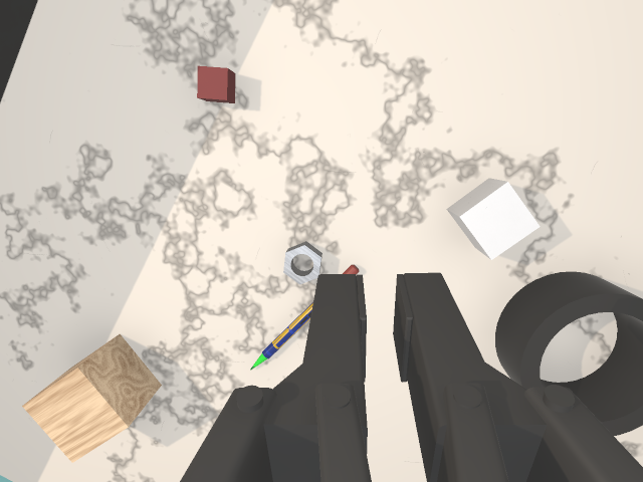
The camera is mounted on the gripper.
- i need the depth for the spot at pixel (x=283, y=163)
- 30.0 centimetres.
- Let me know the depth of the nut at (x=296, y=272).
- It's about 30.6 centimetres away.
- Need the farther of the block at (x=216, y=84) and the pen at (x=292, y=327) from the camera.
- It would be the pen.
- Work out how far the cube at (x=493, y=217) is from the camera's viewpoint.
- 26.4 centimetres from the camera.
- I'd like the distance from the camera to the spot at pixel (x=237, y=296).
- I'd say 32.3 centimetres.
